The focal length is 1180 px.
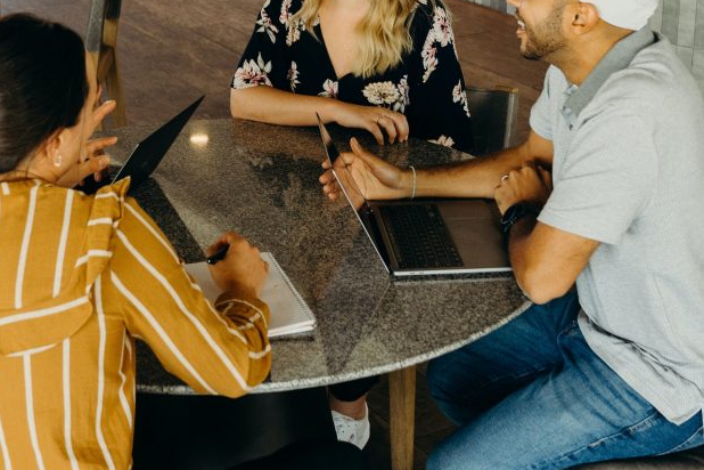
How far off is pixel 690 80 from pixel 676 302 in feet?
1.12

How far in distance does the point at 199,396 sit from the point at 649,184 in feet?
2.70

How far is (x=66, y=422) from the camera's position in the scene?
4.56ft

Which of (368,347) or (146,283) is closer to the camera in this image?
(146,283)

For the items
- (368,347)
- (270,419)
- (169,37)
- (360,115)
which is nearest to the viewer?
(368,347)

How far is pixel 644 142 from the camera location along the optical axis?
1.73 metres

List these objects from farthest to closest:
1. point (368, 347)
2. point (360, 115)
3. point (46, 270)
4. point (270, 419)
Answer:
1. point (360, 115)
2. point (270, 419)
3. point (368, 347)
4. point (46, 270)

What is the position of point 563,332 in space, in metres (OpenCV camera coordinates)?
(0.35, 0.16, 2.02)

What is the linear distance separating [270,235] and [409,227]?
0.78 feet

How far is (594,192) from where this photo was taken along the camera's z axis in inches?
68.4

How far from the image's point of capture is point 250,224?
2.05 metres

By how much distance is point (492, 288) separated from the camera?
1.86 m

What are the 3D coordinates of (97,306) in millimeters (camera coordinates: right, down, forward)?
(-301, 84, 1388)

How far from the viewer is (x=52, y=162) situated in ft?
4.91

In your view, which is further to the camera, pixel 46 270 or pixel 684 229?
pixel 684 229

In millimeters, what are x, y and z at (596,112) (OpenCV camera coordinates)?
(357, -180, 1759)

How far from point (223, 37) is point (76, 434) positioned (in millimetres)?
4526

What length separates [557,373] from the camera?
192 cm

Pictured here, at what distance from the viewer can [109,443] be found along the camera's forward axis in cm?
144

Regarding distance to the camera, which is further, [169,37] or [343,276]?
[169,37]

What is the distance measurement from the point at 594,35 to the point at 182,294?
0.80 m

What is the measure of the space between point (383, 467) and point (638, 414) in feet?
3.04

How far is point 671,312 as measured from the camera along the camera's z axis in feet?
5.88
